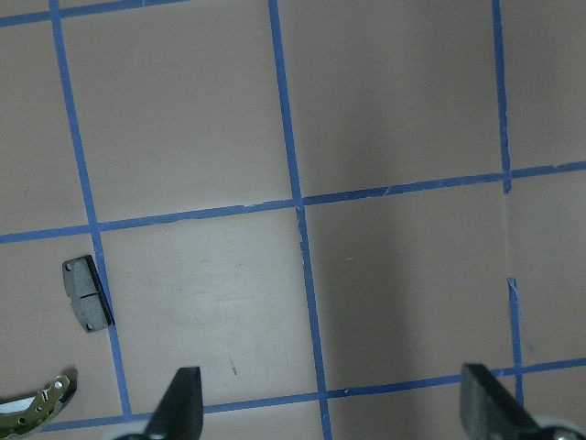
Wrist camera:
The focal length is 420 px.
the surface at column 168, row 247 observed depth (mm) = 498
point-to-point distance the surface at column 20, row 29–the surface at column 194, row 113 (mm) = 211
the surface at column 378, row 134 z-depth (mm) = 483
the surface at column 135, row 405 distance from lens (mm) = 521
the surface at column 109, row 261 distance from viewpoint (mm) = 500
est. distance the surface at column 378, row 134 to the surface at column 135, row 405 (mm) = 438
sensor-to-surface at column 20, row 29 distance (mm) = 468
